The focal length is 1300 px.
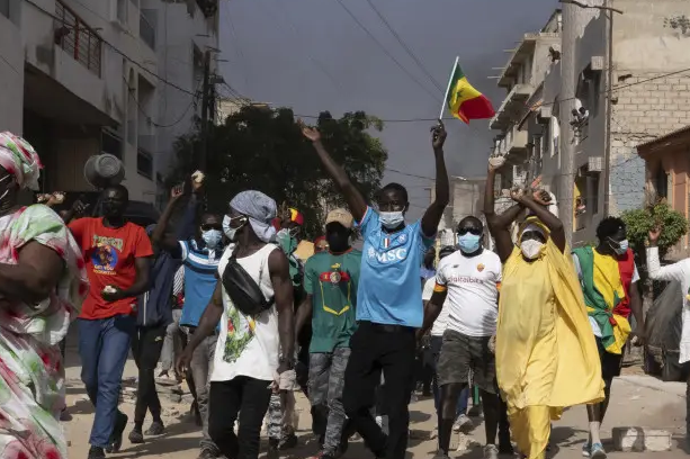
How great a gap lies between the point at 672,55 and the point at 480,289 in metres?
31.6

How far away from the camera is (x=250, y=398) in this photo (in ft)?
22.3

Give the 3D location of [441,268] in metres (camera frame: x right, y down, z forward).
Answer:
(0.72, 0.29, 9.69)

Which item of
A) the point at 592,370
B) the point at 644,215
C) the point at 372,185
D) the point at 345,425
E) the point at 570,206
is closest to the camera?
the point at 592,370

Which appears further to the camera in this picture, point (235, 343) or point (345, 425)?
point (345, 425)

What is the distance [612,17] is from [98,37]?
17.4 metres

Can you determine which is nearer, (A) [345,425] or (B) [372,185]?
(A) [345,425]

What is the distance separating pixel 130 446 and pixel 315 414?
1454 millimetres

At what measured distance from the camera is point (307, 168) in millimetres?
40604

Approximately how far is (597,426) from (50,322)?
570 centimetres

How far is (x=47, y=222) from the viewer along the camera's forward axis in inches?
193

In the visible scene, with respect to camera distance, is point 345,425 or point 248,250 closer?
point 248,250

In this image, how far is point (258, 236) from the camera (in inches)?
281

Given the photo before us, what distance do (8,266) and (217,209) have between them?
33720 mm

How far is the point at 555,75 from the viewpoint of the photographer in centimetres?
5055

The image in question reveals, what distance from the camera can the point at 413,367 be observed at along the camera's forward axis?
26.5 ft

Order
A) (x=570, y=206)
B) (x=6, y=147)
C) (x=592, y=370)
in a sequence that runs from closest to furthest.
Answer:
(x=6, y=147), (x=592, y=370), (x=570, y=206)

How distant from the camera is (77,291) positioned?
5078 mm

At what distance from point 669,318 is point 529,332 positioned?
14.5 ft

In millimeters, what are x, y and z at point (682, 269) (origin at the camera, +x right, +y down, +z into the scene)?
(2685, 319, 10309)

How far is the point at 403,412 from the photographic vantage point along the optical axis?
780 centimetres

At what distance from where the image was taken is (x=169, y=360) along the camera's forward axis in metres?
12.2

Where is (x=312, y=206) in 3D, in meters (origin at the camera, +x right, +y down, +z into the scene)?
(-1.04, -0.73, 41.42)
